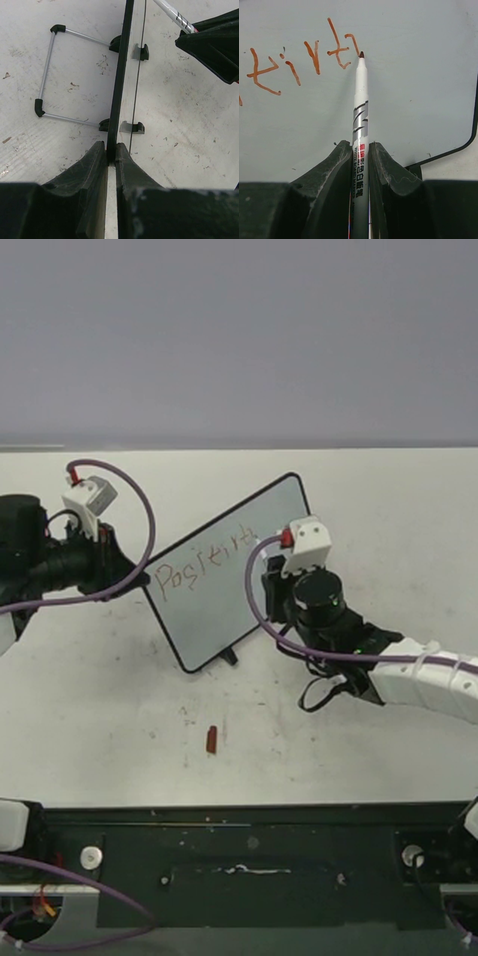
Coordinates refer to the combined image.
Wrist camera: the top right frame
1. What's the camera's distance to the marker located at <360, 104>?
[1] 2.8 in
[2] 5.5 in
[2]
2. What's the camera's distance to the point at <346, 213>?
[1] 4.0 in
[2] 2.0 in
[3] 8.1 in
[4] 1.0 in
[1]
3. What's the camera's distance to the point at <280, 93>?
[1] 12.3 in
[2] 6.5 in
[2]
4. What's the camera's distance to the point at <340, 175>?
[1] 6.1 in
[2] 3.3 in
[2]
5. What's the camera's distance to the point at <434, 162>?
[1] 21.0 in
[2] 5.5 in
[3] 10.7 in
[3]
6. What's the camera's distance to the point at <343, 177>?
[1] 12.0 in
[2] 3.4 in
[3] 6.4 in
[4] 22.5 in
[2]
